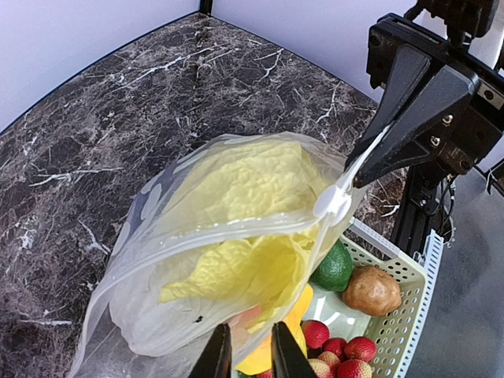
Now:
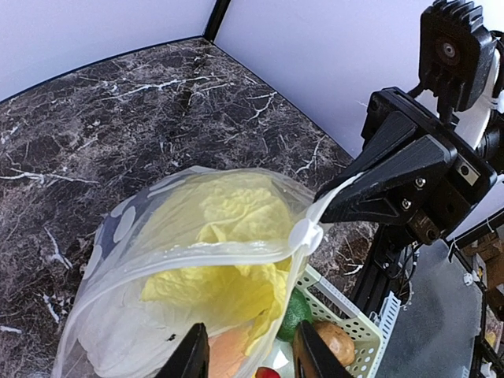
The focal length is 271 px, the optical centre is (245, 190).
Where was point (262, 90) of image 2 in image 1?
[268, 49]
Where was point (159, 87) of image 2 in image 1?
[165, 67]
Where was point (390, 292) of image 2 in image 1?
[432, 230]
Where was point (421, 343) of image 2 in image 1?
[470, 281]
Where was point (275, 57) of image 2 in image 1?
[274, 15]
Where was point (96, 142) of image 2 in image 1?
[114, 132]
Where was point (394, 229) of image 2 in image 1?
[426, 165]
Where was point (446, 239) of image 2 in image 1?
[481, 168]
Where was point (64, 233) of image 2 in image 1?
[98, 221]
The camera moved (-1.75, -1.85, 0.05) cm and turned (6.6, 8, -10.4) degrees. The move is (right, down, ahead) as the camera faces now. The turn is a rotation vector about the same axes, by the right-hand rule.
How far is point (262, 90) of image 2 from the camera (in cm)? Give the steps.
Match in image 1: (268, 49)
Lens distortion: too large to triangulate
Depth by eye ≈ 67.0 cm
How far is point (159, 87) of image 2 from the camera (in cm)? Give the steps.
Match in image 1: (165, 67)
Lens distortion: too large to triangulate
Depth by eye ≈ 52.7 cm
